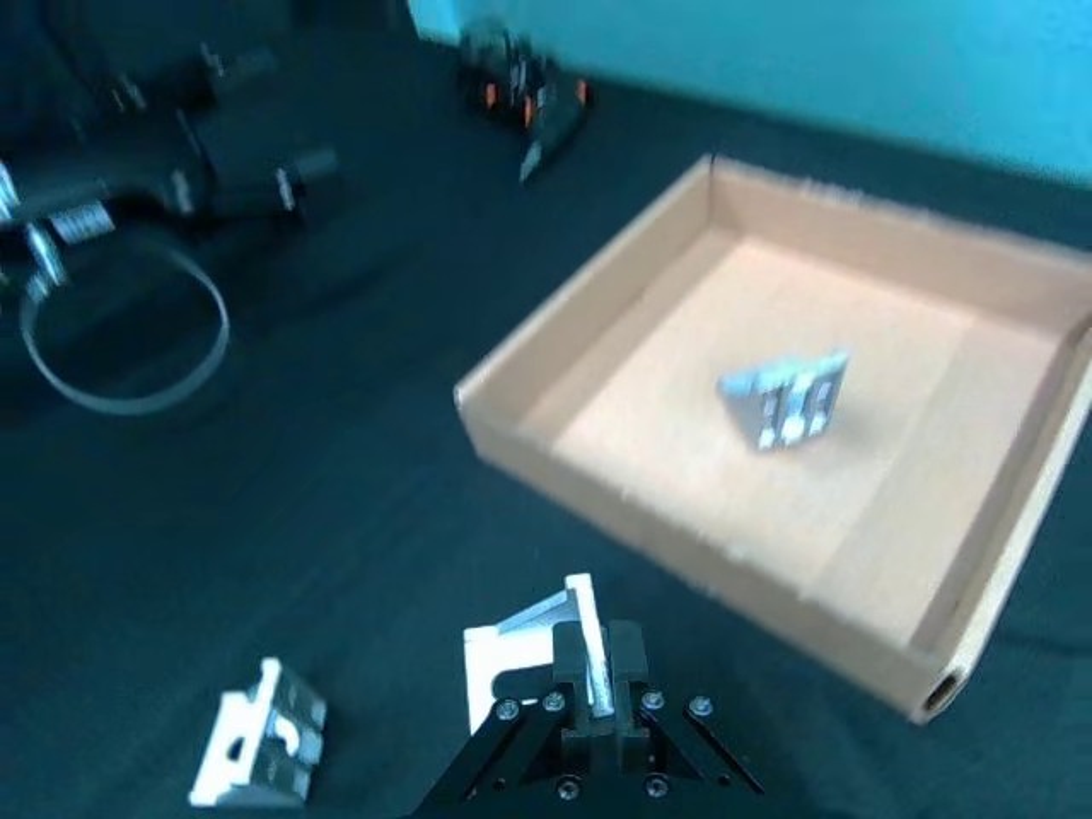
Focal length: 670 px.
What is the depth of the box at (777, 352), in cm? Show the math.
Real size ≈ 20.6 cm
Endpoints: (604, 247), (1041, 512)
Size in pixels = √((1041 - 604)² + (512 - 247)²) = 511 px
Depth = focal length · real size / size in pixels = 670 · 20.6 / 511 = 27.0 cm
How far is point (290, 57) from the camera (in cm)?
67.0
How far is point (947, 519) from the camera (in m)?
0.252
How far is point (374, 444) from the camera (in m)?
0.321
